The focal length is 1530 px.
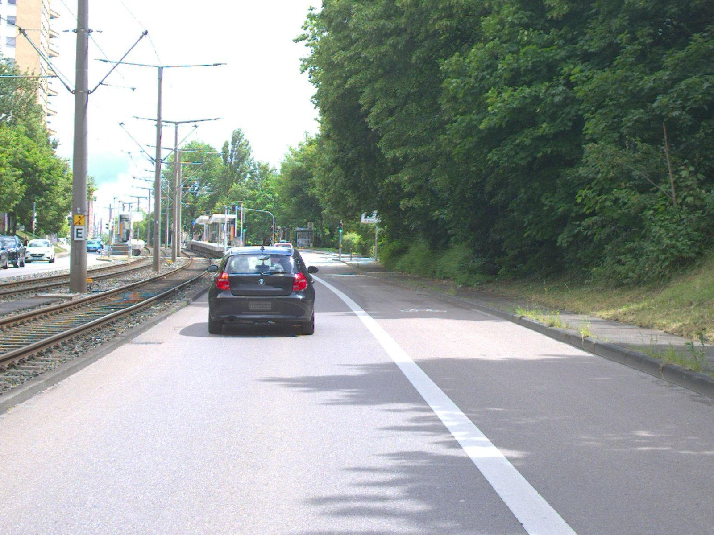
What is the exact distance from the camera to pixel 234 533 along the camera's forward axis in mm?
8104

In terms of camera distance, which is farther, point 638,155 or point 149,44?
point 149,44

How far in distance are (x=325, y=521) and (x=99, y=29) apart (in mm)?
35761

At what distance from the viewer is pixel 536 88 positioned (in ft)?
119

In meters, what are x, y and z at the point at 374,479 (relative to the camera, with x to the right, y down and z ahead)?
(0.11, 1.38, 10.00)

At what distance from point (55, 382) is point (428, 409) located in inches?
155

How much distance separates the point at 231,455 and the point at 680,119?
73.2ft

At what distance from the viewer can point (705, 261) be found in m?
30.6

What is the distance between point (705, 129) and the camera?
3246 centimetres

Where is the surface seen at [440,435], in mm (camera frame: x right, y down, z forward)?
(660, 1326, 12126)

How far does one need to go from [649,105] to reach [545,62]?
173 inches

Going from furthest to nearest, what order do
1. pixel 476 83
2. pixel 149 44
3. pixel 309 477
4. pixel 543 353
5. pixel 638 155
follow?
pixel 149 44 → pixel 476 83 → pixel 638 155 → pixel 543 353 → pixel 309 477

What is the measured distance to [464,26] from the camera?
40.1 m

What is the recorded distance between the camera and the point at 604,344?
21.2 m

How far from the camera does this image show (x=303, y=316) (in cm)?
2350

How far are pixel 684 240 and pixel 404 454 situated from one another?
20498 millimetres

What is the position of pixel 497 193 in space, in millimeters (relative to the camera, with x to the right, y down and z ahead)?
(4457, -2330, 48627)

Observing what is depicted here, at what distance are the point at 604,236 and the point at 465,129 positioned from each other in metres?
4.40

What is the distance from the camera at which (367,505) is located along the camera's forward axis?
8948 millimetres

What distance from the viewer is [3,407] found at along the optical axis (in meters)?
13.0

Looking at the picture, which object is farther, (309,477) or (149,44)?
(149,44)

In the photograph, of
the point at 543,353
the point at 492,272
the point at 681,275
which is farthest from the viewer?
the point at 492,272

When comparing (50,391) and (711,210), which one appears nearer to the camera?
(50,391)
